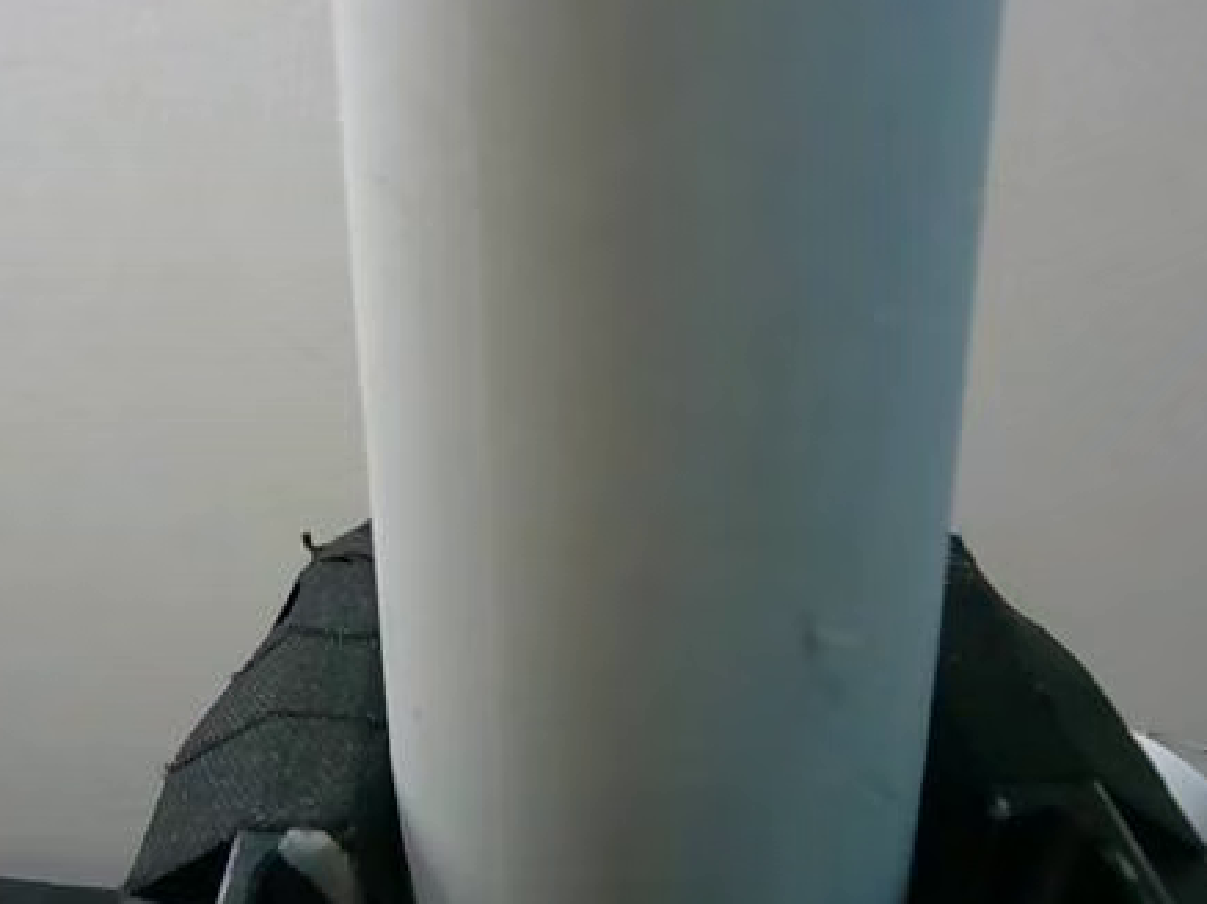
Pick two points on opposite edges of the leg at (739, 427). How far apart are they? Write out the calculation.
Actual size ≈ 3.3 cm
Opposite edges: (365, 427), (957, 427)
Size in the image = 957 − 365 = 592 px
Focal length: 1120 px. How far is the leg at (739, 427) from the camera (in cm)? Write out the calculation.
Distance from the camera = focal length × actual size ÷ size in the image = 1120 × 3.3 ÷ 592 = 6.2 cm
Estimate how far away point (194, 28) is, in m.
0.506
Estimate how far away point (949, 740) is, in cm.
6.7
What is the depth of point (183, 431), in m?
0.564
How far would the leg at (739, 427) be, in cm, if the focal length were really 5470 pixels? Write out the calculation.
Distance from the camera = focal length × actual size ÷ size in the image = 5470 × 3.3 ÷ 592 = 30.5 cm
